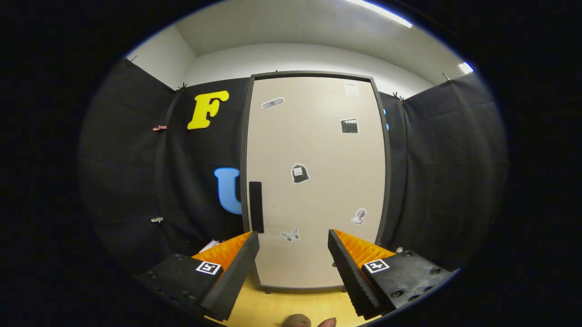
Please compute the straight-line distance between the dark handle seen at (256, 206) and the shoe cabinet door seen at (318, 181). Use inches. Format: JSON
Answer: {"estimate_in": 6}
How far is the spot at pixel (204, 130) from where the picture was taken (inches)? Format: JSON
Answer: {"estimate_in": 31}
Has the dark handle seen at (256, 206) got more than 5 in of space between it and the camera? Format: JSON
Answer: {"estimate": true}
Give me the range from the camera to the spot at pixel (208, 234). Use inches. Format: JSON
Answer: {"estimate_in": 30}
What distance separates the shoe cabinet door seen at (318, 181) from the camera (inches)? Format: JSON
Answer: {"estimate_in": 12}
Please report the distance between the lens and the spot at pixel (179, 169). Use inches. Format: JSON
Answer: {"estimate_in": 29}
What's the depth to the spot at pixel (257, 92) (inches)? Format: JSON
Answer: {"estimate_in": 12}
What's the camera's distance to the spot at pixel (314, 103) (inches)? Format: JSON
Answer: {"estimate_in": 12}
